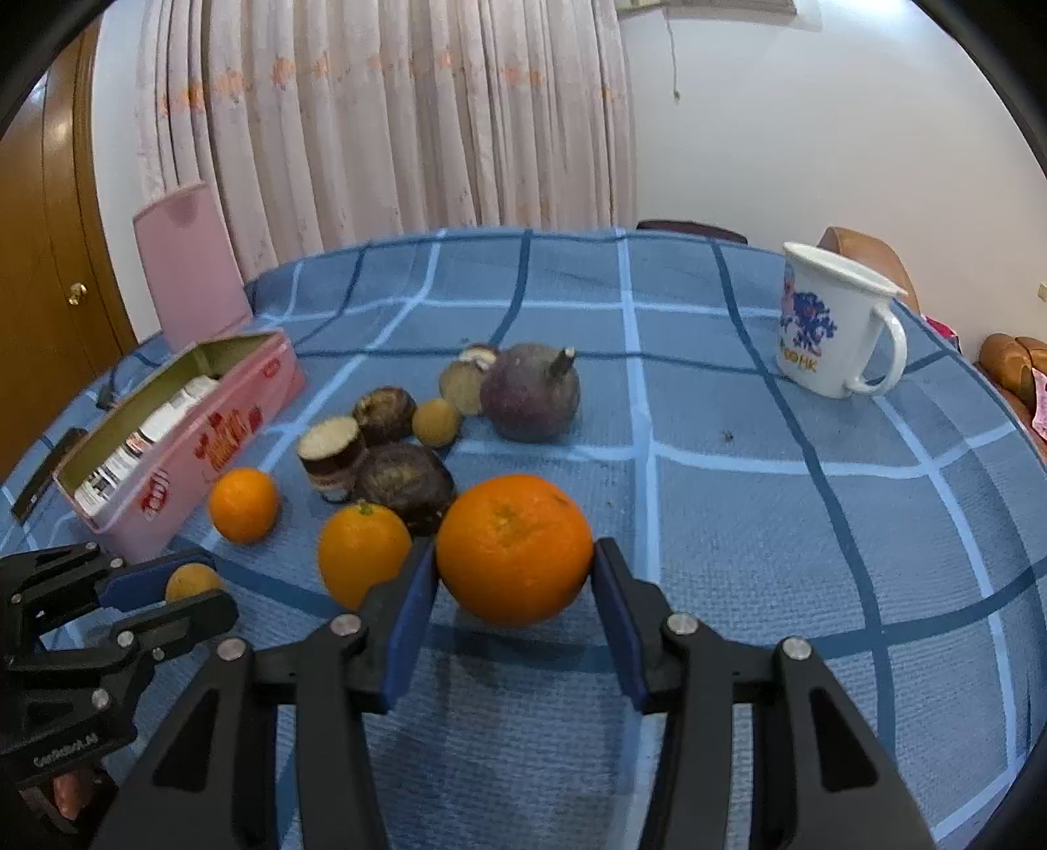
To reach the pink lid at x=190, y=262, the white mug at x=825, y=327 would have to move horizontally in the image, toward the left.
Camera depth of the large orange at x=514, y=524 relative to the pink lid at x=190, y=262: closer.
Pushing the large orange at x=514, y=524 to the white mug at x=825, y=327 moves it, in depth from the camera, farther
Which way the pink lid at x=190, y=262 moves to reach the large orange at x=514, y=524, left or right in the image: right.
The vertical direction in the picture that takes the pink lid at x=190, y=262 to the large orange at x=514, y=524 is down.
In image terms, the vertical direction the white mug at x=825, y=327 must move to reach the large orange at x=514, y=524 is down.
